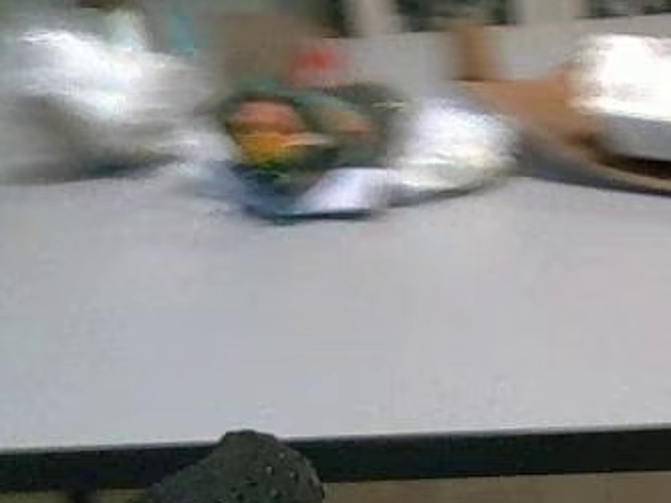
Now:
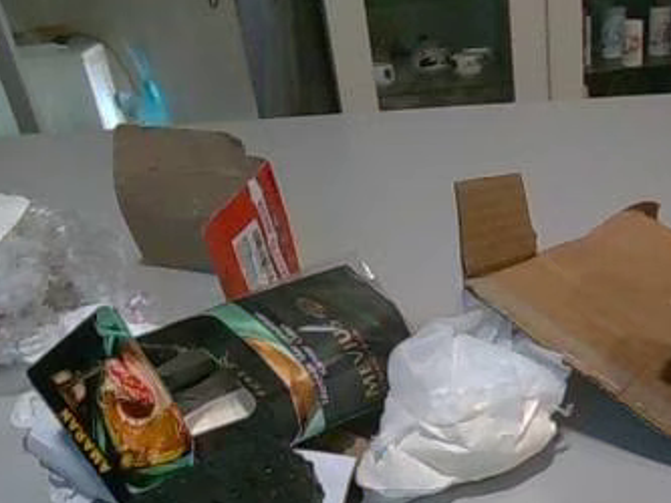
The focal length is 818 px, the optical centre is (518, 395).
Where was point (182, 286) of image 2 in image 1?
hidden
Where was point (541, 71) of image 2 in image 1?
[544, 20]
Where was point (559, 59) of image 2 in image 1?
[560, 9]
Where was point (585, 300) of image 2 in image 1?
[532, 103]
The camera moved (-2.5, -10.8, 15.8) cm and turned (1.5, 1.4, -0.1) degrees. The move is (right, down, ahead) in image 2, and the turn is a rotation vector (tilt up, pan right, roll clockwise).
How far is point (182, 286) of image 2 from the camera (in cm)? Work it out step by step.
Same point in image 1: hidden, so can't triangulate
Depth ~ 34.8 cm
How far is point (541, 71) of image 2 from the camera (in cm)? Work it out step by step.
Same point in image 1: (544, 20)
Lens distortion: small
Corrected for the turn = (544, 20) rotated by (-1.5, -1.4, 0.1) degrees = (524, 46)
Disparity in y = 46 - 71 = -25 px
Pixels from centre = 46 - 395 = -349 px
Depth = (focal length * move down - pixels from centre * move ahead) / disparity = (818 * (-10.8) - (-349) * 15.8) / (-25) = (-8834.4 - (-5514.2)) / (-25) = -3320.2 / (-25) = 132.8 cm
